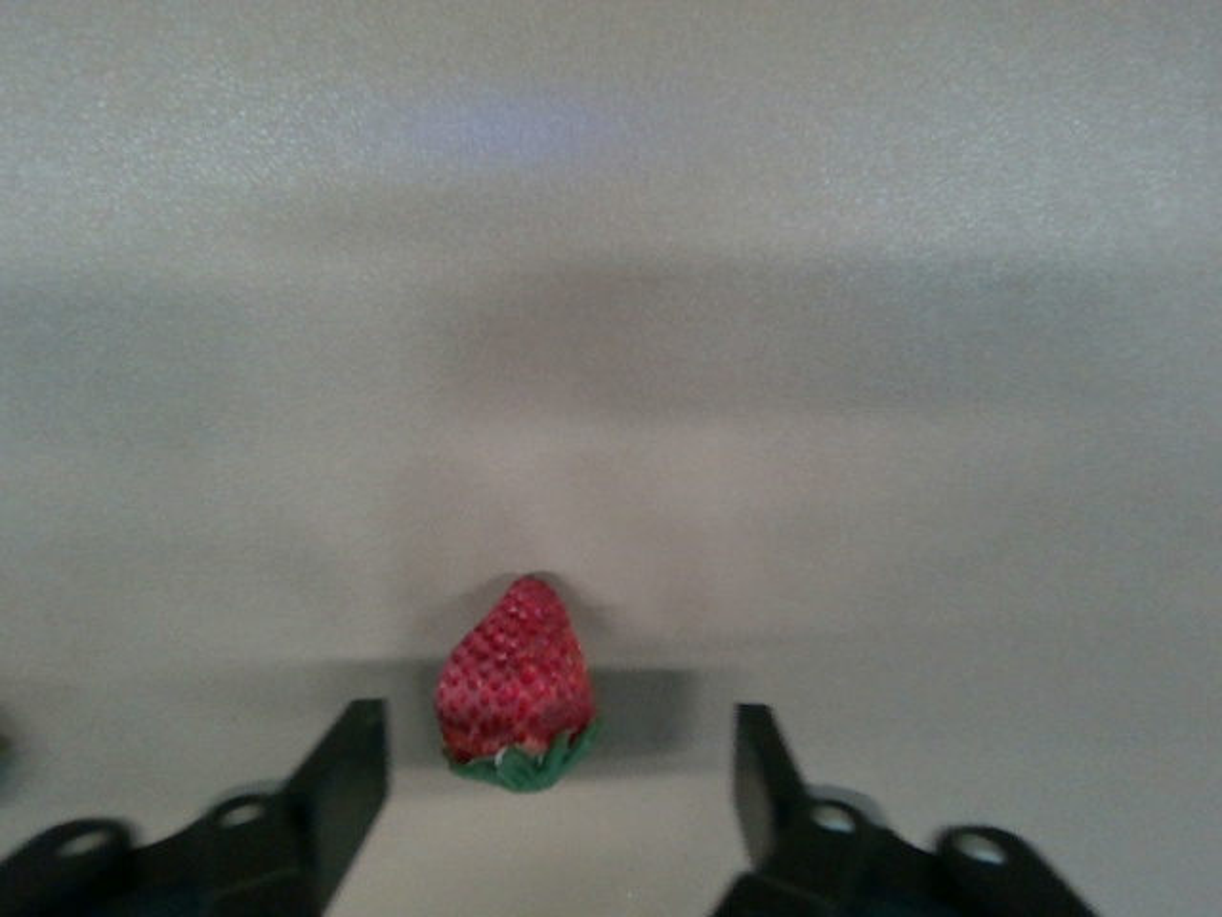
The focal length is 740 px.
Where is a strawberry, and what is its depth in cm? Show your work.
Pixel: (516, 692)
Edges: (493, 608), (534, 790)
Size in the image = √((534 − 493)² + (790 − 608)²) = 187 px
Physical size ≈ 3.6 cm
Depth = focal length × physical size / size in the image = 740 × 3.6 / 187 = 14.2 cm
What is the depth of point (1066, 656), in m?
0.17
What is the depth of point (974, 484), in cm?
15.4
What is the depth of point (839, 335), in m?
0.14
